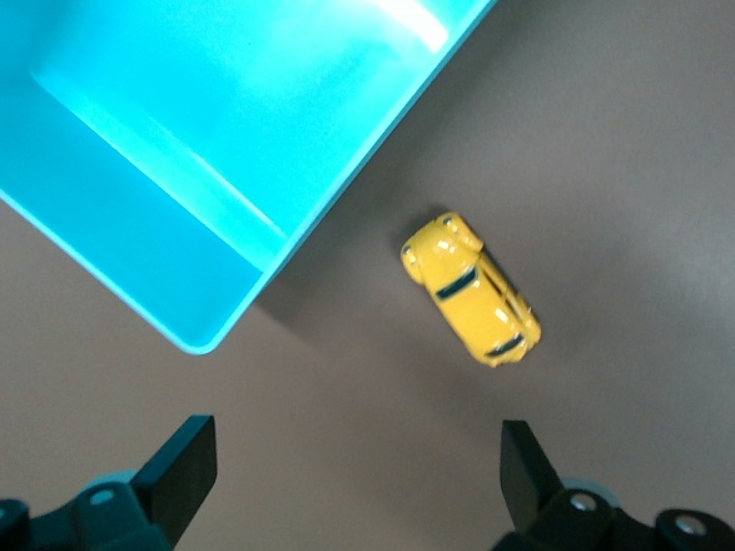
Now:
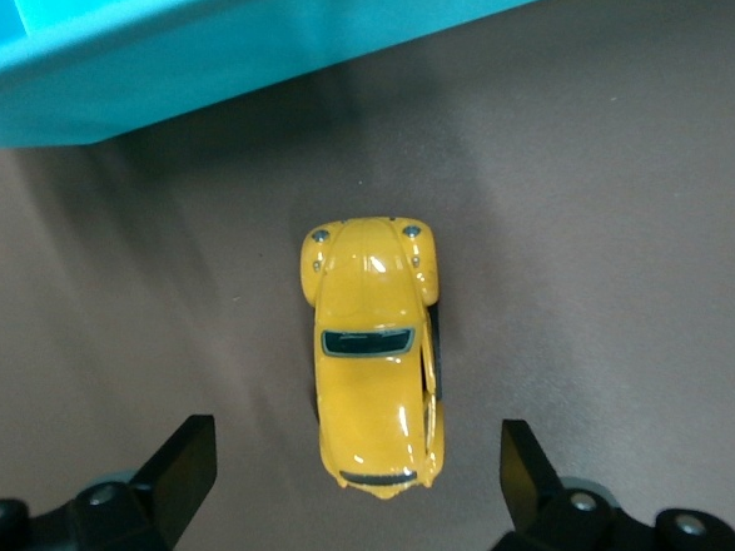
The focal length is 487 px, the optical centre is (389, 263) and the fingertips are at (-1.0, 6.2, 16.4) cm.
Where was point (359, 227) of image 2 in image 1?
[422, 233]
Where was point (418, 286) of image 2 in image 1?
[466, 244]
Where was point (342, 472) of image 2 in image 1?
[487, 354]
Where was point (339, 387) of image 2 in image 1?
[457, 313]
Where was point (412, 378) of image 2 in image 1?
[489, 289]
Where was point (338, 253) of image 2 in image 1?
[419, 252]
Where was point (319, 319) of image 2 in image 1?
[430, 288]
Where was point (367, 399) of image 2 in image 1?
[474, 311]
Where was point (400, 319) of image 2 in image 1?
[466, 265]
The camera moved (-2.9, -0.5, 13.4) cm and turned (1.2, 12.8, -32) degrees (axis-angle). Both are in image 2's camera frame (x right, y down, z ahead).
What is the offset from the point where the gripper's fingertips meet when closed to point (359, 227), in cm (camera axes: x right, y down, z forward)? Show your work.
Same point in image 1: (422, 233)
Lens distortion: small
Corrected for the turn = (422, 233) rotated by (-1.2, -12.8, 32) degrees = (326, 235)
Parallax in x = 326 − 359 = -33 px
Pixels from centre = 326 − 389 = -63 px
Depth = (focal length × move right − pixels from centre × move ahead) ÷ parallax = (487 × (-2.9) − (-63) × 13.4) ÷ (-33) = (-1412.3 − (-844.2)) ÷ (-33) = -568.1 ÷ (-33) = 17.2 cm
Right of the camera = (x − centre x) × depth ÷ focal length = (359 − 389) × 17.2 ÷ 487 = -1.1 cm
Down from the camera = (y − centre y) × depth ÷ focal length = (227 − 263) × 17.2 ÷ 487 = -1.3 cm
From the fingertips = (right, down, depth) − fingertips = (-1.1, -1.3, 17.2) − (-1.0, 6.2, 16.4) = (-0.1, -7.5, 0.8) cm
If I closed now, would that point be between the fingertips? no
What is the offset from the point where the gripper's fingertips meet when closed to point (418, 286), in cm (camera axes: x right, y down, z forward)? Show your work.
Same point in image 1: (466, 244)
Lens distortion: small
Corrected for the turn = (466, 244) rotated by (-1.2, -12.8, 32) degrees = (358, 268)
Parallax in x = 358 − 418 = -60 px
Pixels from centre = 358 − 389 = -31 px
Depth = (focal length × move right − pixels from centre × move ahead) ÷ parallax = (487 × (-2.9) − (-31) × 13.4) ÷ (-60) = (-1412.3 − (-415.4)) ÷ (-60) = -996.9 ÷ (-60) = 16.6 cm
Right of the camera = (x − centre x) × depth ÷ focal length = (418 − 389) × 16.6 ÷ 487 = 1.0 cm
Down from the camera = (y − centre y) × depth ÷ focal length = (286 − 263) × 16.6 ÷ 487 = 0.8 cm
From the fingertips = (right, down, depth) − fingertips = (1.0, 0.8, 16.6) − (-1.0, 6.2, 16.4) = (2.0, -5.4, 0.2) cm
If I closed now, would that point be between the fingertips? no
